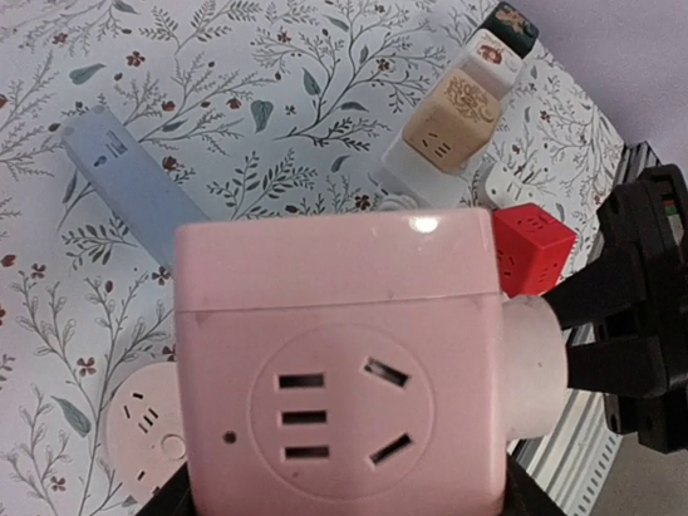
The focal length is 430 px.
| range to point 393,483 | 2.6 in |
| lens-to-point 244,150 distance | 13.0 in |
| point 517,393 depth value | 3.3 in |
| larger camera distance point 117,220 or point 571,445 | point 571,445 |
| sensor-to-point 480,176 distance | 16.2 in |
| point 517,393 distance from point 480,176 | 14.2 in |
